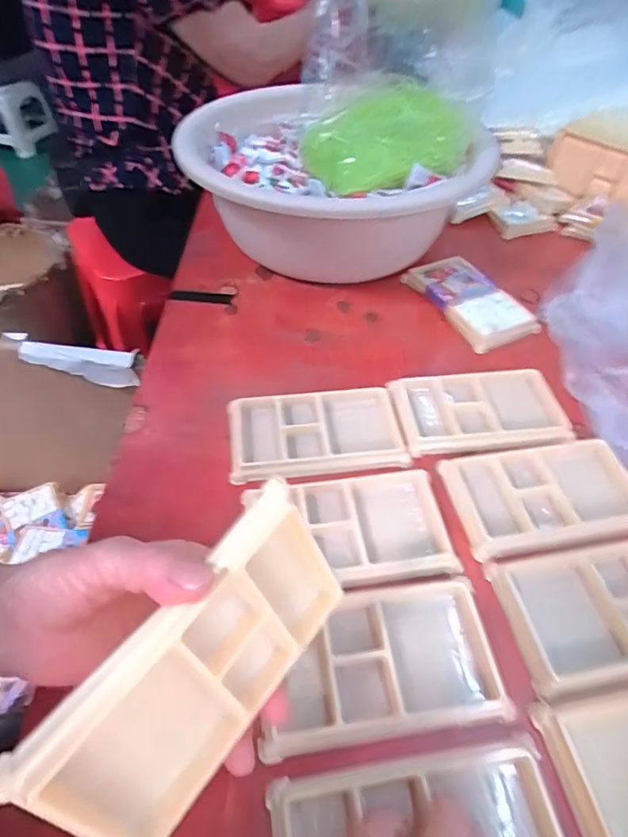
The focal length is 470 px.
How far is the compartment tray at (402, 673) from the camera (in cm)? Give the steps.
Edge pixels: (258, 751), (514, 705)
Physical size ≈ 14.9 cm
Size in the image = sqrt((514 - 258)^2 + (751 - 705)^2) = 260 px
Depth = focal length * physical size / size in the image = 470 * 14.9 / 260 = 26.9 cm
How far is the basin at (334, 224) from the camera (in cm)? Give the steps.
Edge pixels: (171, 143), (451, 216)
Physical size ≈ 32.8 cm
Size in the image = sqrt((451 - 171)^2 + (216 - 143)^2) = 289 px
Depth = focal length * physical size / size in the image = 470 * 32.8 / 289 = 53.3 cm
